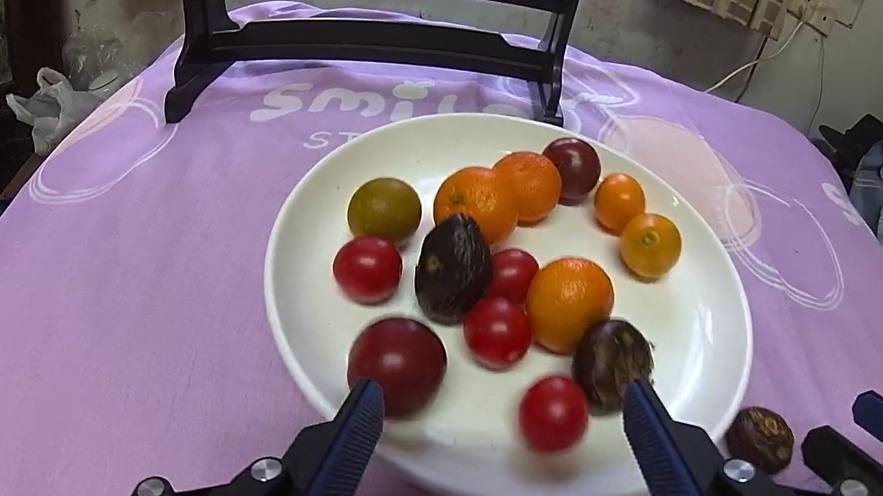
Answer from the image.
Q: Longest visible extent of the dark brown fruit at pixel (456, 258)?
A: I'd say 49 mm.
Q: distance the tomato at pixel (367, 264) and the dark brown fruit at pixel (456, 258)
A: Roughly 41 mm.
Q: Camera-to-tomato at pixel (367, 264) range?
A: About 186 mm from the camera.
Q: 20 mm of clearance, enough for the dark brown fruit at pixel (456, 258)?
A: nope
